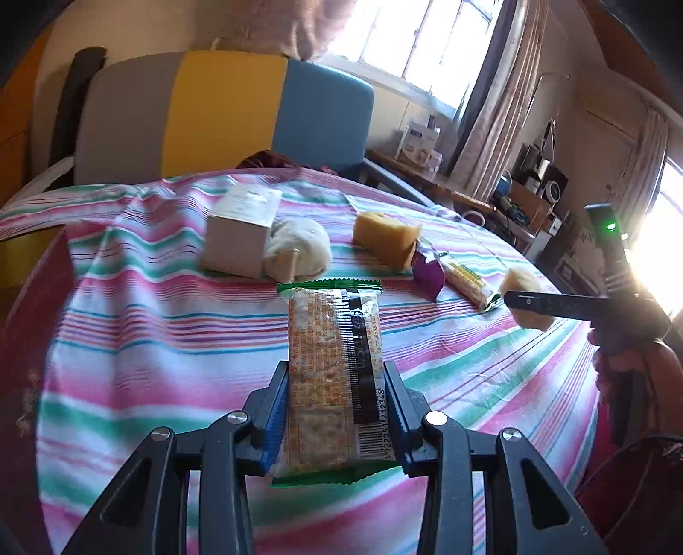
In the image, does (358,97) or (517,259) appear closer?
(517,259)

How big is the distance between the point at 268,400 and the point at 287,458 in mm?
25

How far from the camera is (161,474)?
45 millimetres

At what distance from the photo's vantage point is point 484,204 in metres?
1.057

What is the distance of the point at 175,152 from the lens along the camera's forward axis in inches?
24.83

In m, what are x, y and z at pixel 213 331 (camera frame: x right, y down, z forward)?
(-0.079, 0.022, 0.156)

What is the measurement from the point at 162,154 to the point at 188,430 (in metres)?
0.881

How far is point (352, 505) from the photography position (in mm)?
99

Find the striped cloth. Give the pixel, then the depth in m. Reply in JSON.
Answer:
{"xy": [170, 341], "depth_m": 0.136}

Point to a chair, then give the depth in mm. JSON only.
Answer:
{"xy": [222, 115], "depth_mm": 635}

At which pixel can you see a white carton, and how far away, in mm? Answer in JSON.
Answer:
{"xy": [240, 230], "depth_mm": 184}

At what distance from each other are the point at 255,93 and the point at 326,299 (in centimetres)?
88.7

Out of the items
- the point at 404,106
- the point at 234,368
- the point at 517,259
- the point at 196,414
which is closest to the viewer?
the point at 196,414

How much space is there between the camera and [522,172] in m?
1.719

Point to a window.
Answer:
[427, 38]

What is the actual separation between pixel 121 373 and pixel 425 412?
0.159 meters

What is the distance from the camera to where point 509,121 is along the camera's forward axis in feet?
3.550

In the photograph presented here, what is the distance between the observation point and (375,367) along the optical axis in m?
0.104

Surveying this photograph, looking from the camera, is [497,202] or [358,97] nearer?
[358,97]

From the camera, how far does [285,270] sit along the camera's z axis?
0.202 meters

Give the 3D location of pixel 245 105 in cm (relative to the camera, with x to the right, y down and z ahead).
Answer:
(-29.5, -62.8, 64.8)
